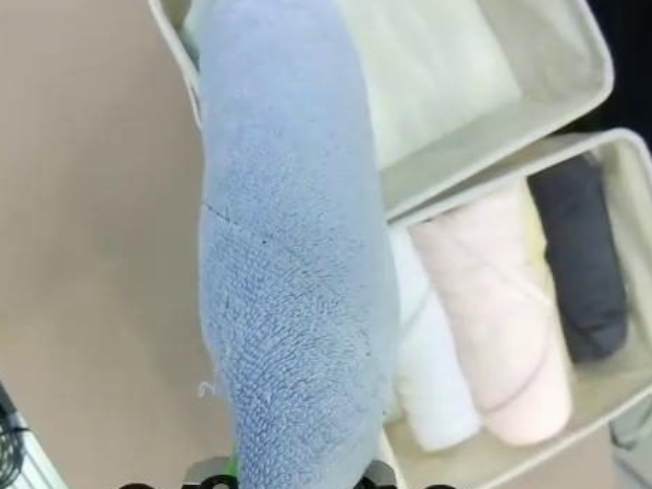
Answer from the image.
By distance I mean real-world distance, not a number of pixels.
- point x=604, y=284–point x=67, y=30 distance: 53.4 centimeters.
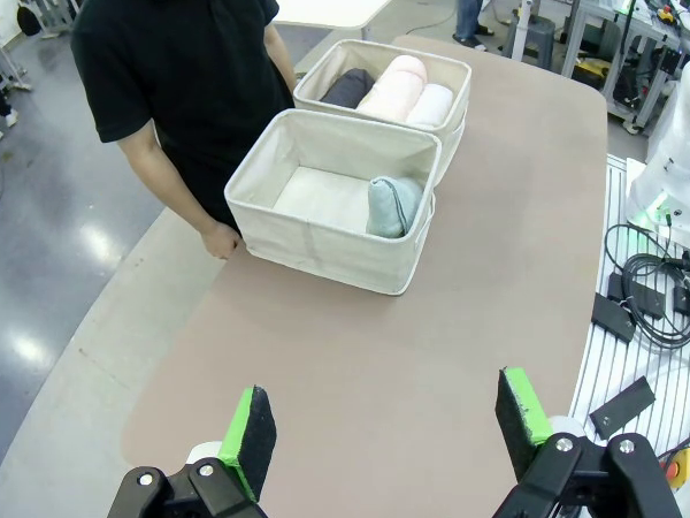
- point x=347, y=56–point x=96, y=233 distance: 171.4 centimeters.
